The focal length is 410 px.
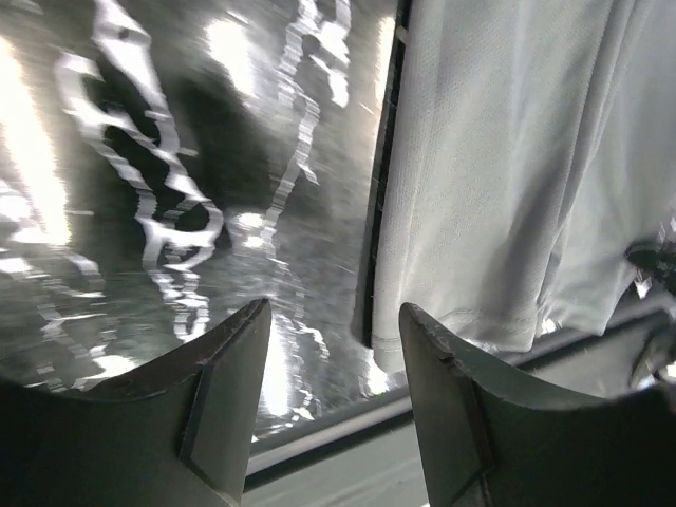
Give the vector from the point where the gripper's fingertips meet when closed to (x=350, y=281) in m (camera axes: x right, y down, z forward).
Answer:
(0.007, -0.008, 0.052)

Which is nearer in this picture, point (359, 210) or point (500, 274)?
point (359, 210)

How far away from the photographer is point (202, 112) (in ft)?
0.45

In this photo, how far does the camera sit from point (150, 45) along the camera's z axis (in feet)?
0.40

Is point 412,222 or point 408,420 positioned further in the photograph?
point 408,420

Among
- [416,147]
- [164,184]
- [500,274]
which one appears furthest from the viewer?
[500,274]

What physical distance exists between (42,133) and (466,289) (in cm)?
21.0

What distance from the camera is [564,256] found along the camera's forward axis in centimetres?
26.6

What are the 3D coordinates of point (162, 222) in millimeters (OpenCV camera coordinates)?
(-65, -13, 150)

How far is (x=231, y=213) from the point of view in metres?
0.16

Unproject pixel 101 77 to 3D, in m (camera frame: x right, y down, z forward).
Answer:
(-0.071, -0.054, 0.121)

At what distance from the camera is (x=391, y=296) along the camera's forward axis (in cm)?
21.7

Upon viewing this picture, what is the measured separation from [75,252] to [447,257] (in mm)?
169

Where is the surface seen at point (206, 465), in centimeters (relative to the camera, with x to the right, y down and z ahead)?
(-2.6, 4.0, 7.9)

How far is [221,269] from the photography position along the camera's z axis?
0.17 m

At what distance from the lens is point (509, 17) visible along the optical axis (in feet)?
0.55

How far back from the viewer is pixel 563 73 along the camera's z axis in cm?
19.4

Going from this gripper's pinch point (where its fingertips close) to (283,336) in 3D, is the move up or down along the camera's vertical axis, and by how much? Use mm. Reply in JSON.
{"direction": "down", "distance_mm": 19}

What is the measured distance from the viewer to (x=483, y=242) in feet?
0.75

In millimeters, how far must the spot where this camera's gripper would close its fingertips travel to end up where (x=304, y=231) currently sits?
43

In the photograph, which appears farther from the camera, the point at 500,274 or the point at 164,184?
the point at 500,274

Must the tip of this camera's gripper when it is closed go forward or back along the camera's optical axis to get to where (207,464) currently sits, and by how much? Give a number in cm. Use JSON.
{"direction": "back", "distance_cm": 6.9}

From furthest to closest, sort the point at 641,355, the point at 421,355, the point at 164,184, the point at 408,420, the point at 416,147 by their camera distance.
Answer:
1. the point at 641,355
2. the point at 408,420
3. the point at 416,147
4. the point at 164,184
5. the point at 421,355

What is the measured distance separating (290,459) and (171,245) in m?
0.17

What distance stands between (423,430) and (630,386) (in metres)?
0.42

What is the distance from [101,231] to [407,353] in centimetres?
11.3

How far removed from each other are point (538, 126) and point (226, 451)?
0.20 m
